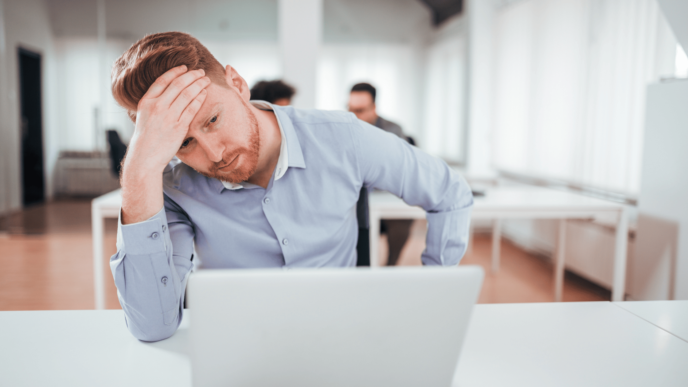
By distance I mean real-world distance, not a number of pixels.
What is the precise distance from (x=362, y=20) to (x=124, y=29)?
250 cm

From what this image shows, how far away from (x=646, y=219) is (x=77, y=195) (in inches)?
215

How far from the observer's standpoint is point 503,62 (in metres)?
4.52

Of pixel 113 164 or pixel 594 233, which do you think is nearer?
pixel 594 233

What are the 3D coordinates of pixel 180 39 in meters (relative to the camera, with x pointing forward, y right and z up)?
(0.93, -0.33, 0.32)

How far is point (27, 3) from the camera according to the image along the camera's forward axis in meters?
4.81

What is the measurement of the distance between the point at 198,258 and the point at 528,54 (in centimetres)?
384

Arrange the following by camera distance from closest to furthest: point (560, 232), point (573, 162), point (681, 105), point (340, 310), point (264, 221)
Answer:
point (340, 310) < point (264, 221) < point (681, 105) < point (560, 232) < point (573, 162)

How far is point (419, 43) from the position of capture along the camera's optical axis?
15.7 ft

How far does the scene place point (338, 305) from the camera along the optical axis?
0.50 m

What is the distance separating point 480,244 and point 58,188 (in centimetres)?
476

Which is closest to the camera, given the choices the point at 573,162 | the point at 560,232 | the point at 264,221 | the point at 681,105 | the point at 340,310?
the point at 340,310

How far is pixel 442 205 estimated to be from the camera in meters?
1.20

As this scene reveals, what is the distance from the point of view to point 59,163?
505cm

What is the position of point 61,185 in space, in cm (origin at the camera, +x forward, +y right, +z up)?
(521, -325, 9)

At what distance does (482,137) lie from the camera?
4.87 metres

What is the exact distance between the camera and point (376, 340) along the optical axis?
1.68 feet

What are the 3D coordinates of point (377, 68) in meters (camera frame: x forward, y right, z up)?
(4.71, 0.34, 1.30)

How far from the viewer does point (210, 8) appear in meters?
4.75

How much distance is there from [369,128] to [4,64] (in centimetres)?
546

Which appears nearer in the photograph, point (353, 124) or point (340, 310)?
point (340, 310)

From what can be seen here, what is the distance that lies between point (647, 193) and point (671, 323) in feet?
5.93
